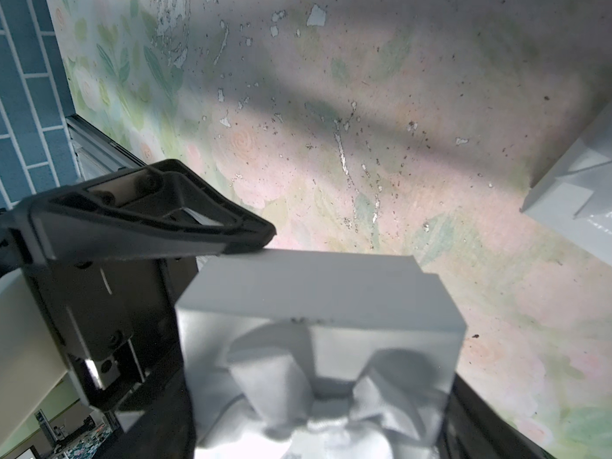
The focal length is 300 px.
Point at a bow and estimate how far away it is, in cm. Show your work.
Location: (384, 422)
Endpoints: (233, 400), (442, 406)
Apparent span = sqrt((442 - 233)^2 + (406 - 400)^2) = 209 px
Actual span ≈ 5.5 cm
Distance = focal length * actual span / apparent span = 300 * 5.5 / 209 = 7.9 cm
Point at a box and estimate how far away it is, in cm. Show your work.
Location: (314, 335)
Endpoints: (183, 353), (457, 357)
Apparent span = sqrt((457 - 183)^2 + (357 - 353)^2) = 274 px
Actual span ≈ 6.9 cm
Distance = focal length * actual span / apparent span = 300 * 6.9 / 274 = 7.6 cm
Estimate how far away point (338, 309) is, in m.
0.076
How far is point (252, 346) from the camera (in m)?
0.073
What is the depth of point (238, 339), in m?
0.074
